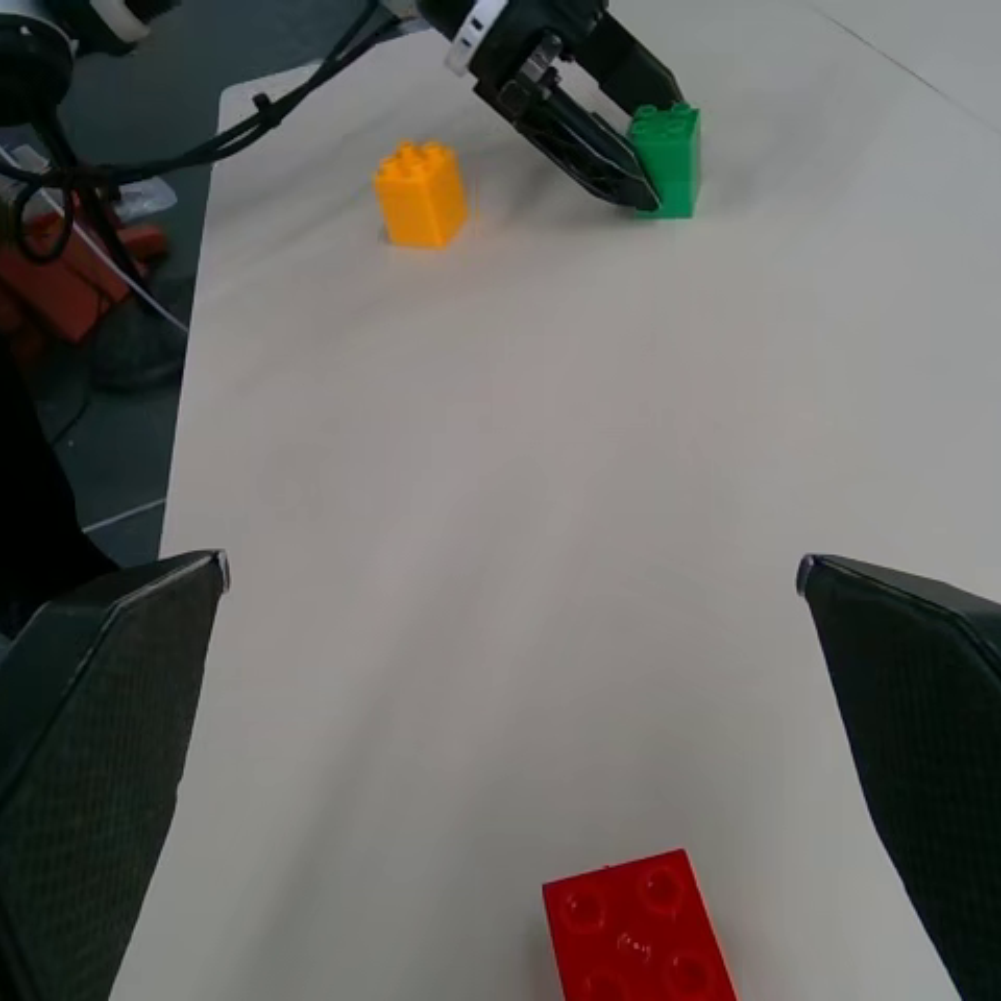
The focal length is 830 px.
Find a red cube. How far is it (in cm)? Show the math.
Position in the image: (645, 931)
Edge pixels: (555, 961), (711, 923)
Apparent size = √((711 − 555)² + (961 − 923)²) = 161 px
Physical size ≈ 3.0 cm
Depth = focal length × physical size ÷ apparent size = 830 × 3.0 ÷ 161 = 15.5 cm
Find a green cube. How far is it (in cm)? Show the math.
Position in the image: (666, 163)
Edge pixels: (664, 109), (664, 217)
Apparent size = 217 − 109 = 108 px
Physical size ≈ 4.6 cm
Depth = focal length × physical size ÷ apparent size = 830 × 4.6 ÷ 108 = 35.4 cm
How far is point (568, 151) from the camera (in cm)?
35.9
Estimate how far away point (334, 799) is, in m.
0.221
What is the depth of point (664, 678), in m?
0.225
